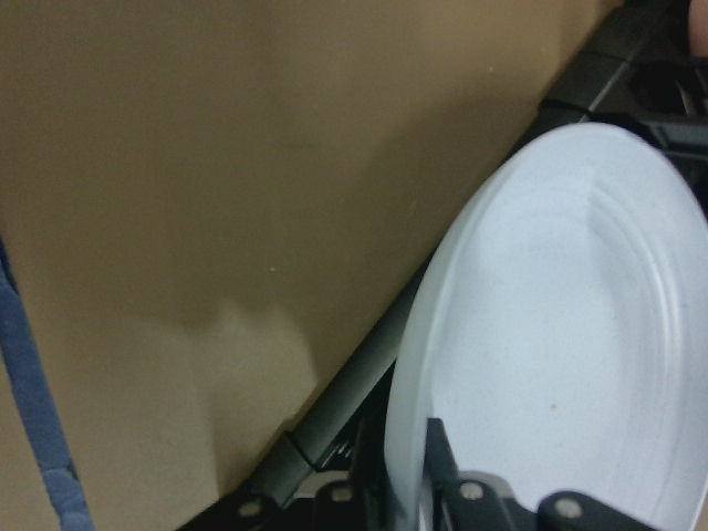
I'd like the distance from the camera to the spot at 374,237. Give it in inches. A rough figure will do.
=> Roughly 7 in
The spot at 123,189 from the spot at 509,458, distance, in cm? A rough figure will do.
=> Roughly 17 cm
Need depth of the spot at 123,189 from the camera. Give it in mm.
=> Roughly 154 mm
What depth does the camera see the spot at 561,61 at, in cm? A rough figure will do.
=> Roughly 20 cm
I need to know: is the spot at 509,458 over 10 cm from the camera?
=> Yes
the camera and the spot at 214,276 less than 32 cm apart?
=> Yes
